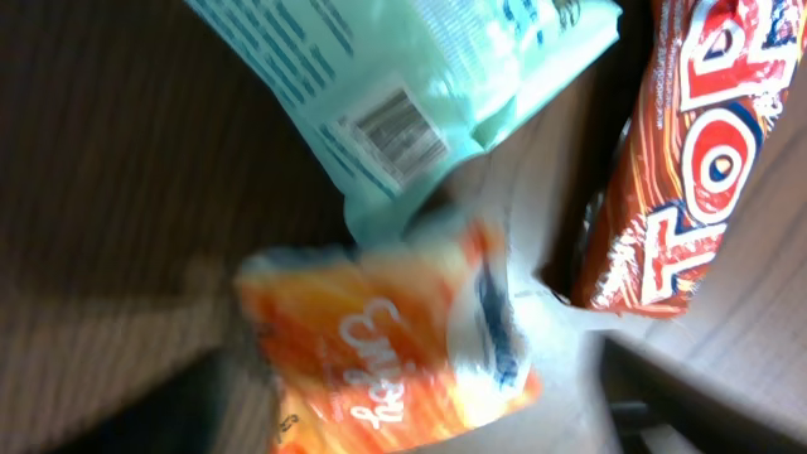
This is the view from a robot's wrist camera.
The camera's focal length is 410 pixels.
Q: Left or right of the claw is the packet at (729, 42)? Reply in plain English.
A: That's right.
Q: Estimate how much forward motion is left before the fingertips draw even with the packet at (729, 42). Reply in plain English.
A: 45 mm along the approach axis.
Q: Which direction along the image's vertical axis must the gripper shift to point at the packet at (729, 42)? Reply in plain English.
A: The answer is up.
